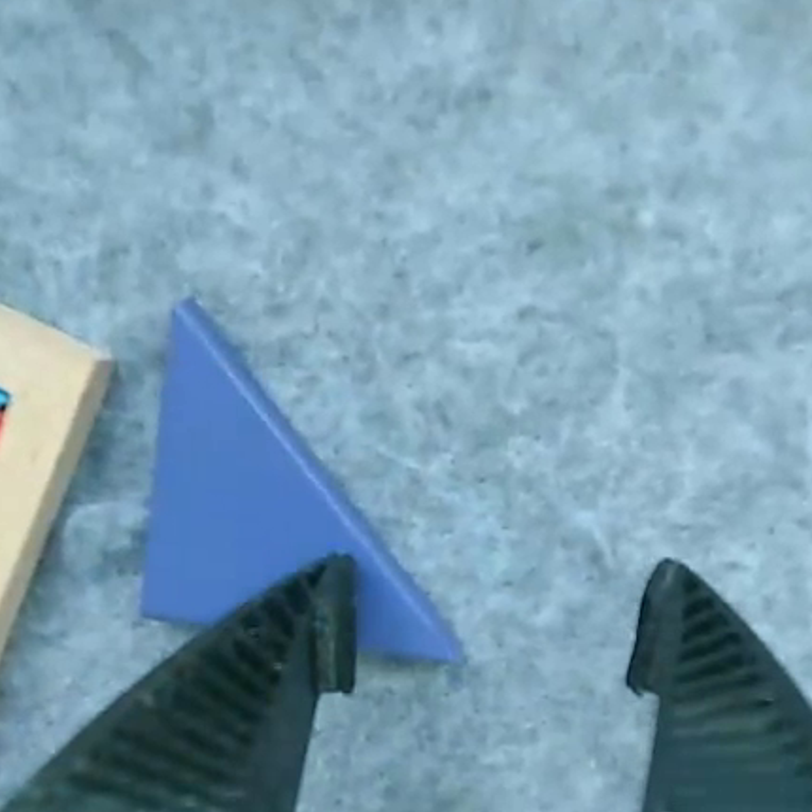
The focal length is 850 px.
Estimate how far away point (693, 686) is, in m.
0.095
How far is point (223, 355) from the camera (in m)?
0.124
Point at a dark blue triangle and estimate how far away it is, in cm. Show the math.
Pixel: (246, 499)
Edge pixels: (146, 616), (330, 474)
Size in pixels = √((330 - 146)² + (616 - 474)²) = 232 px
Actual size ≈ 3.6 cm
Distance = focal length × actual size / size in pixels = 850 × 3.6 / 232 = 13.2 cm
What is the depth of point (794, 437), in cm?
12.8
